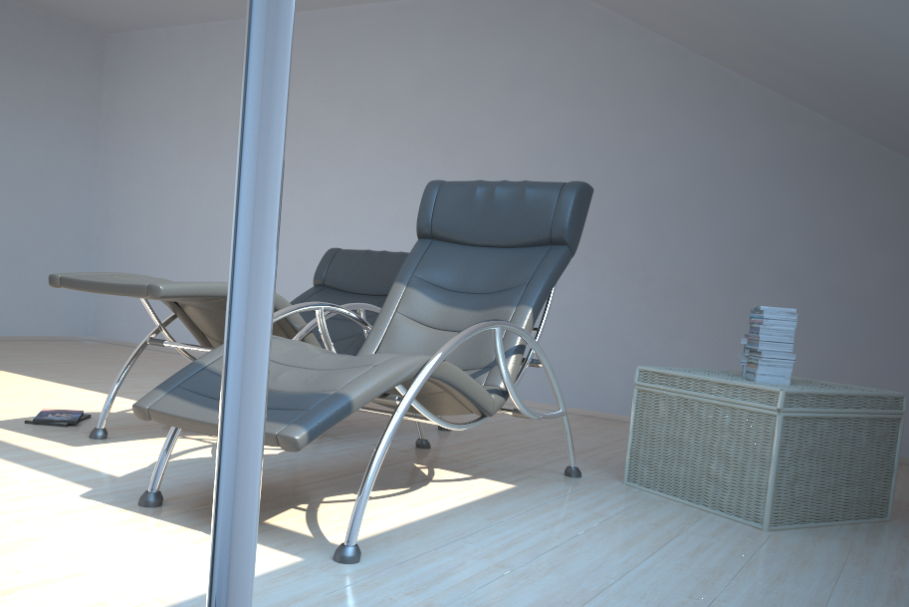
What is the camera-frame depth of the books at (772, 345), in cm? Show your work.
Edge pixels: (770, 306), (770, 384)
Physical size parallel to the image plane ≈ 30.5 cm
Size in pixels = 384 − 306 = 78 px
Focal length ≈ 880 px
Distance = focal length × physical size / size in pixels = 880 × 30.5 / 78 = 344.1 cm
